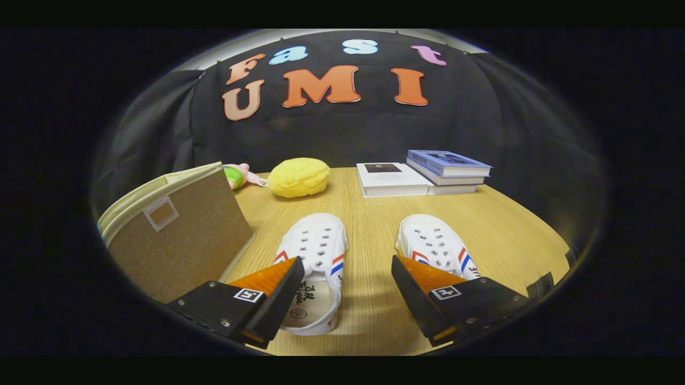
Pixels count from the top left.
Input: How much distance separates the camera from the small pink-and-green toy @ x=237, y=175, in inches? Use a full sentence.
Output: In this image, the depth of the small pink-and-green toy @ x=237, y=175 is roughly 19.1 in.
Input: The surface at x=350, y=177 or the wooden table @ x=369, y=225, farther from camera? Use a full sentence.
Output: Measured from the camera, the farther of the surface at x=350, y=177 and the wooden table @ x=369, y=225 is the surface at x=350, y=177.
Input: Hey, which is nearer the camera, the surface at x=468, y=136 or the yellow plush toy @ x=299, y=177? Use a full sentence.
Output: Between the surface at x=468, y=136 and the yellow plush toy @ x=299, y=177, the one closer to the camera is the yellow plush toy @ x=299, y=177.
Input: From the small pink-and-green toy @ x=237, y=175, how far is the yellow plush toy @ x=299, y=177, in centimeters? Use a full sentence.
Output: The straight-line distance between the small pink-and-green toy @ x=237, y=175 and the yellow plush toy @ x=299, y=177 is 26.8 cm.
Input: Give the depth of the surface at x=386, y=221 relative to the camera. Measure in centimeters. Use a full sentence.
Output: From the viewpoint of this photo, the surface at x=386, y=221 is 31.4 cm away.
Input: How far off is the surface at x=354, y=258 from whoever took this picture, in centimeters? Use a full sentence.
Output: The surface at x=354, y=258 sits 23.1 cm from the camera.
